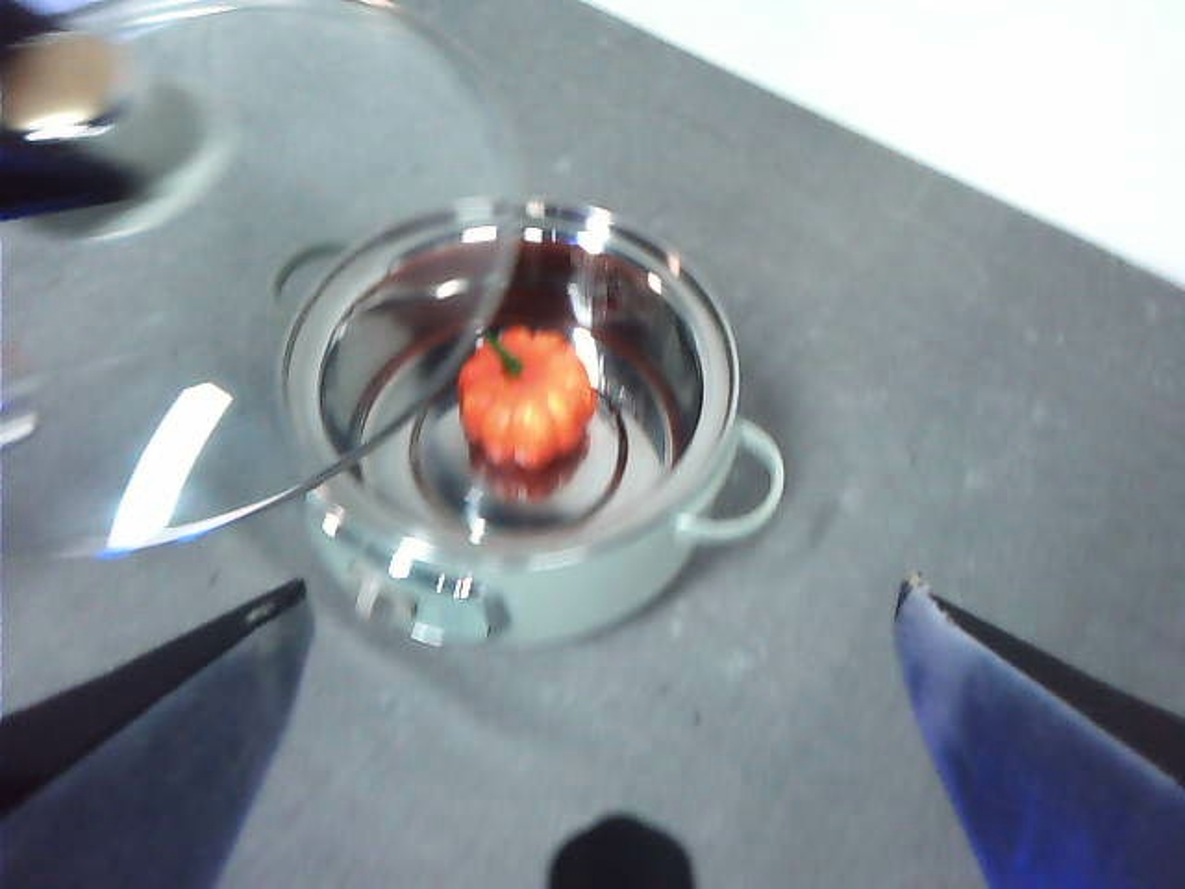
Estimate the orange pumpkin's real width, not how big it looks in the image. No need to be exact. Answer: around 7 cm
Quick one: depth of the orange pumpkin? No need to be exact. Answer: around 45 cm
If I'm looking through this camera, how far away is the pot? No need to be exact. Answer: around 41 cm
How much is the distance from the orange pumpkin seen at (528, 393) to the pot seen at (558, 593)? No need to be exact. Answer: around 11 cm
